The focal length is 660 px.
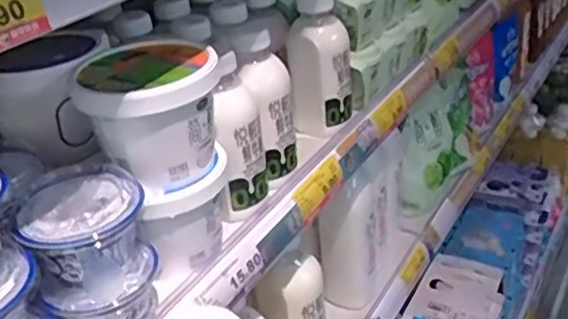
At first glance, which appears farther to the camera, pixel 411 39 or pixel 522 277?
pixel 522 277

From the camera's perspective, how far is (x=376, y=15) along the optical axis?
0.77 metres

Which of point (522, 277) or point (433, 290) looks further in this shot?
point (522, 277)

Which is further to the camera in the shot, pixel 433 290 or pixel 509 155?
pixel 509 155

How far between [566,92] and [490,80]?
35.99 inches

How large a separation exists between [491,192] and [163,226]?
102.0 centimetres

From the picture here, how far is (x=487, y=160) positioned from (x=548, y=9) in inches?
20.69

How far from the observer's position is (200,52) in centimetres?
53.2

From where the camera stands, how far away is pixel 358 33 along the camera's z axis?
0.75 m

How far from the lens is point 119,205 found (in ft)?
1.56

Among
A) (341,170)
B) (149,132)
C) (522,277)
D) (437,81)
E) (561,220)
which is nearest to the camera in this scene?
(149,132)

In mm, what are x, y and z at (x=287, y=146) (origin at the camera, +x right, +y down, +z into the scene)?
(4, -14, 661)

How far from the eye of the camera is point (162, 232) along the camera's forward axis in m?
0.53

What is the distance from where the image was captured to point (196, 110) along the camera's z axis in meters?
0.50

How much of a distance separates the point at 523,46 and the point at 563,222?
0.51 metres

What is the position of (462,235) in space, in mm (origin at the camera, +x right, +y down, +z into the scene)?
(353, 151, 1302)

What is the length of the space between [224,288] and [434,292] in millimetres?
646

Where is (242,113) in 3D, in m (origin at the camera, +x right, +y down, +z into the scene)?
(-0.037, -0.042, 0.590)

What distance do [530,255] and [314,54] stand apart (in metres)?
0.98

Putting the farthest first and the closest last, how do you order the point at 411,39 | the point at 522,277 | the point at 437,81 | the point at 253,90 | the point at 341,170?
the point at 522,277 > the point at 437,81 > the point at 411,39 > the point at 341,170 > the point at 253,90

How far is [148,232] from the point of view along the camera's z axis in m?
0.52

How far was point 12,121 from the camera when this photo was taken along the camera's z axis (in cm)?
55.8

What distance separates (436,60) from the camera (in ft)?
3.18
